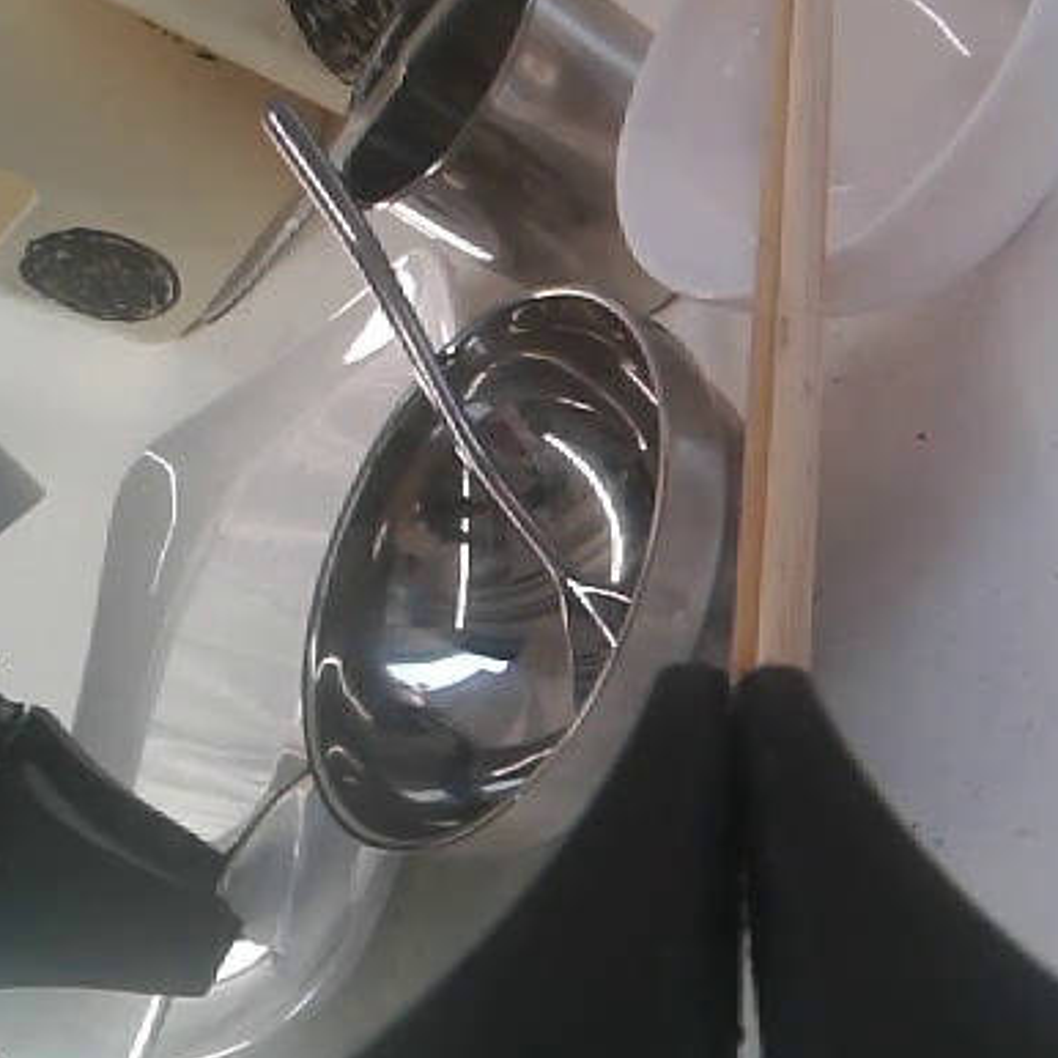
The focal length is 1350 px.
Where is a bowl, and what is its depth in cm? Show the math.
Pixel: (439, 730)
Edge pixels: (324, 794), (699, 372)
Apparent span = √((699 − 324)² + (794 − 372)²) = 565 px
Actual span ≈ 13.8 cm
Depth = focal length × actual span / apparent span = 1350 × 13.8 / 565 = 33.0 cm
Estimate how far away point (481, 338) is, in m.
0.380
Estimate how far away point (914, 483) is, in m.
0.320
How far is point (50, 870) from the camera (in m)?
0.335
